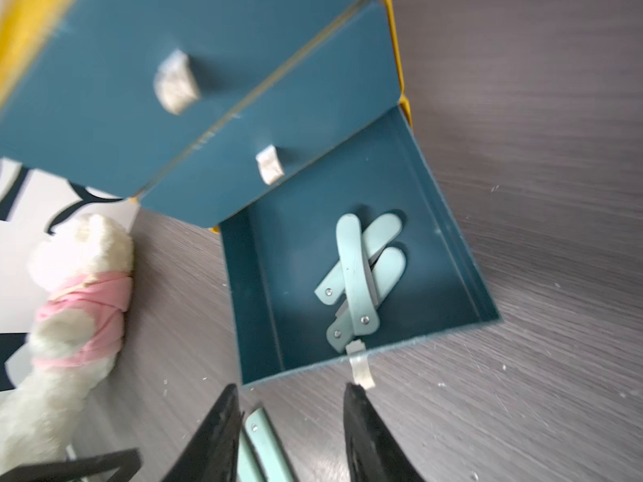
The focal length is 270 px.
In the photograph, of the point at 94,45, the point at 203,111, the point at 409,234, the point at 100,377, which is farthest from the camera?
the point at 100,377

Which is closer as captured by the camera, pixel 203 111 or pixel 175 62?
pixel 175 62

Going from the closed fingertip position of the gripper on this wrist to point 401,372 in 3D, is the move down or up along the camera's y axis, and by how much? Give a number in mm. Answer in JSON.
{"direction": "down", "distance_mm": 49}

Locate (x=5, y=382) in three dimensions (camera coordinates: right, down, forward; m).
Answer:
(-0.516, 0.216, 0.394)

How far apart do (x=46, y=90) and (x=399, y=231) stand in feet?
0.76

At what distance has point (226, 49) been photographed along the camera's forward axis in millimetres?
115

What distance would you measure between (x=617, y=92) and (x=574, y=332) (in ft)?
0.52

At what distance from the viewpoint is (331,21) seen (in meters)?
0.12

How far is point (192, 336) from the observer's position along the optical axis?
12.93 inches

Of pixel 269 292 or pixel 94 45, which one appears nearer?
pixel 94 45

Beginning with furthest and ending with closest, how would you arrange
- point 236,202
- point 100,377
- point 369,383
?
point 100,377, point 236,202, point 369,383

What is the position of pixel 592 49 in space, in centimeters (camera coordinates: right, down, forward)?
(20.1, -13.3, 22.1)

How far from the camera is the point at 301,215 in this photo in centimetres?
28.9

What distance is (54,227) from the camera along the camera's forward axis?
393 millimetres

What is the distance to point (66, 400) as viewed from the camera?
0.957 ft

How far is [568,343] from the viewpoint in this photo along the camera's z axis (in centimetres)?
18.9

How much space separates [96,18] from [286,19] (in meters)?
0.07

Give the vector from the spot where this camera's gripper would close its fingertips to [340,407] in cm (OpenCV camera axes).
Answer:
(2.3, 8.5, 14.4)

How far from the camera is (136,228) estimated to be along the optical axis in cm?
43.3

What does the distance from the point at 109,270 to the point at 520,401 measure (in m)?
0.45

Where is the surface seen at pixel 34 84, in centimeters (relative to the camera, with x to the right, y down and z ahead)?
(-11.5, -5.8, 9.8)

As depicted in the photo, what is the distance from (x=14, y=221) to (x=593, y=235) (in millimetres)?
646

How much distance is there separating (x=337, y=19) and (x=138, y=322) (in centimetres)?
43.1

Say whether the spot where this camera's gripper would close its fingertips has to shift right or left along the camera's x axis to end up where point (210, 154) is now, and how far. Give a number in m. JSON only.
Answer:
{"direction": "left", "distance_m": 0.062}

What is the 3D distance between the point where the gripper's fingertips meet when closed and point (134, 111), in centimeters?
13.8

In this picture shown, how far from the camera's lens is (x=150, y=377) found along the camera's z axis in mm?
345

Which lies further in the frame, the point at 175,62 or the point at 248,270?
the point at 248,270
